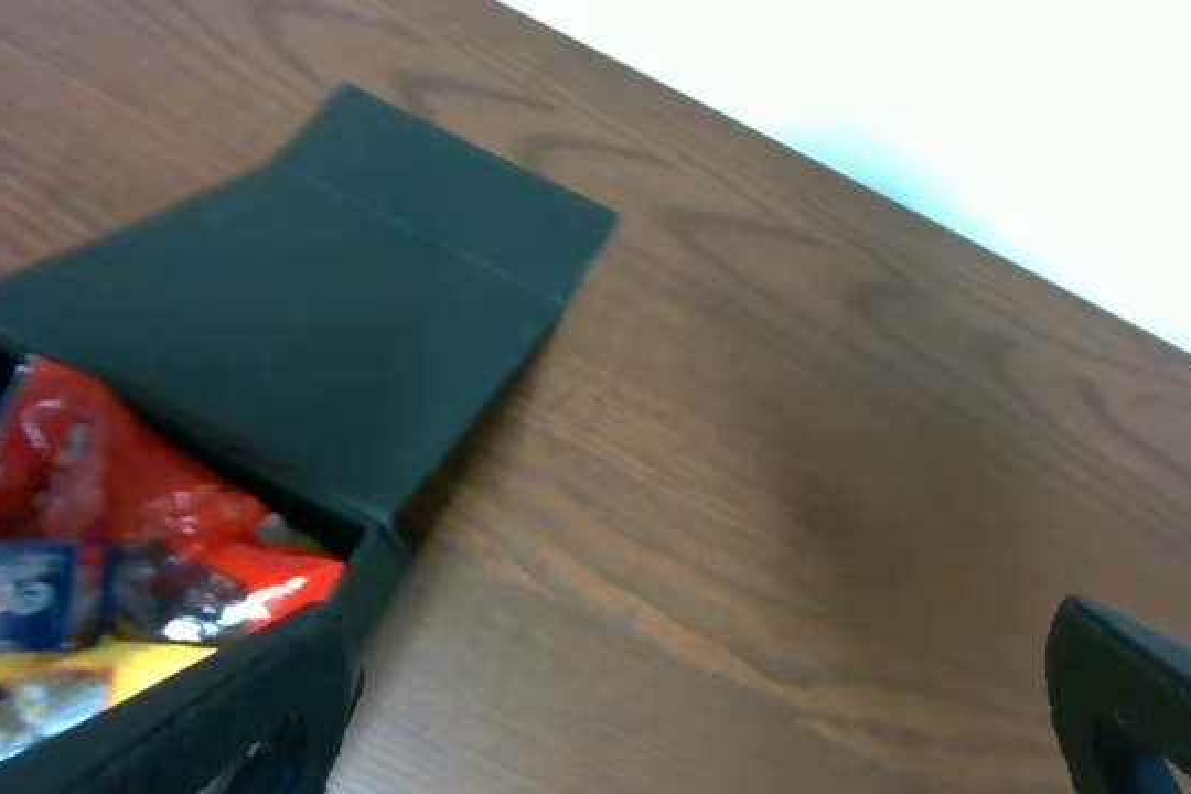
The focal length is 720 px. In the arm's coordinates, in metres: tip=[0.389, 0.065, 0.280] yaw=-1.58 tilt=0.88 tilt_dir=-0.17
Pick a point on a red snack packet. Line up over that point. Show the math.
Red snack packet: at (93, 481)
Spot straight below the gripper: (574, 706)
Error right in the picture ≈ -0.201 m
Error up in the picture ≈ 0.078 m
Picture right, in the arm's axes = (cos(yaw), sin(yaw)) = (cos(-1.58), sin(-1.58)) = (-0.009, -1.000)
Picture up, in the arm's axes = (-sin(yaw), cos(yaw)) = (1.000, -0.009)
Move = error right × picture right + error up × picture up = -0.201 × (-0.009, -1.000) + 0.078 × (1.000, -0.009) = (0.080, 0.200) m
Goal = tip + move = (0.389, 0.065) + (0.080, 0.200) = (0.469, 0.265) m
Length of the move = √(0.080² + 0.200²) = 0.215 m
Lined up before moving (within 0.02 m)? 0.215 ≥ 0.02, so no
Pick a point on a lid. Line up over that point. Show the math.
Lid: at (320, 309)
Spot straight below the gripper: (574, 706)
Error right in the picture ≈ -0.141 m
Error up in the picture ≈ 0.178 m
Picture right, in the arm's axes = (cos(yaw), sin(yaw)) = (cos(-1.58), sin(-1.58)) = (-0.009, -1.000)
Picture up, in the arm's axes = (-sin(yaw), cos(yaw)) = (1.000, -0.009)
Move = error right × picture right + error up × picture up = -0.141 × (-0.009, -1.000) + 0.178 × (1.000, -0.009) = (0.179, 0.139) m
Goal = tip + move = (0.389, 0.065) + (0.179, 0.139) = (0.568, 0.204) m
Length of the move = √(0.179² + 0.139²) = 0.227 m
Lined up before moving (within 0.02 m)? 0.227 ≥ 0.02, so no
